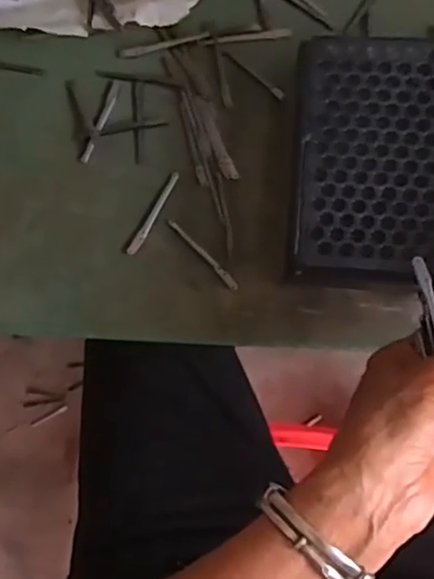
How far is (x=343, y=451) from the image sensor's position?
28.7 centimetres

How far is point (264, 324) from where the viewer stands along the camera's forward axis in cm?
42.9

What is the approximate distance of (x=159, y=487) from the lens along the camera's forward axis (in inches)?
20.68

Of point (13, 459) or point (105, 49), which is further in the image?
point (13, 459)

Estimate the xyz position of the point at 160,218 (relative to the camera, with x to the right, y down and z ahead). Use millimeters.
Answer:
(-41, -51, 450)

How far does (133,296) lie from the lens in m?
0.444

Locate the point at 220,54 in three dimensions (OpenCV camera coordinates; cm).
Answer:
(0.2, -17.3, 46.4)

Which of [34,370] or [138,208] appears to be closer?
[138,208]

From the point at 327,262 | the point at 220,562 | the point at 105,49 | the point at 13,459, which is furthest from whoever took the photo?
the point at 13,459

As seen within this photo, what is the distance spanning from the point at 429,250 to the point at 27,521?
34.87 inches

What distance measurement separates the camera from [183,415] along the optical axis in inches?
21.43

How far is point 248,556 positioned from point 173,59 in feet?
1.142

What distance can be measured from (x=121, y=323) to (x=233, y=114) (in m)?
0.171

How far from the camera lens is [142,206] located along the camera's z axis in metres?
0.452

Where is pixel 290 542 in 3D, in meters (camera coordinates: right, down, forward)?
(0.032, 0.112, 0.277)

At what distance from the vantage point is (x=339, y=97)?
382mm

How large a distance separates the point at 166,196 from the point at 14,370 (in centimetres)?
68.0

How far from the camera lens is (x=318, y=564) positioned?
10.84 inches

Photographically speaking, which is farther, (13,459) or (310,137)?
(13,459)

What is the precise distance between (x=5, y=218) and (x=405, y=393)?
30.8 centimetres

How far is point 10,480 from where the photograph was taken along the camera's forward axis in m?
1.027

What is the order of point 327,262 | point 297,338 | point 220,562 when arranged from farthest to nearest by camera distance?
point 297,338
point 327,262
point 220,562

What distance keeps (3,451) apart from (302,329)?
770 mm
